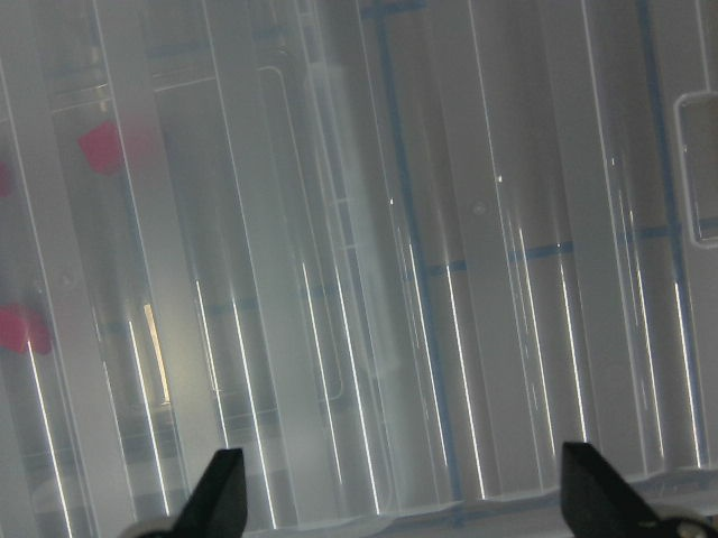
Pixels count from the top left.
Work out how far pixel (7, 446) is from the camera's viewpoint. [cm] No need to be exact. ~49 cm.
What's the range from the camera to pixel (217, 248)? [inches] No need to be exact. ~19 in.
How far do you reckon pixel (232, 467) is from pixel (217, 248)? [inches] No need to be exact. ~14 in.
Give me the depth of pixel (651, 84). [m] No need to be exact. ~0.47 m.
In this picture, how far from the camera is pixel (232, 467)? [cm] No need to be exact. ~13 cm.
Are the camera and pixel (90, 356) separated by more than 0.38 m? Yes.
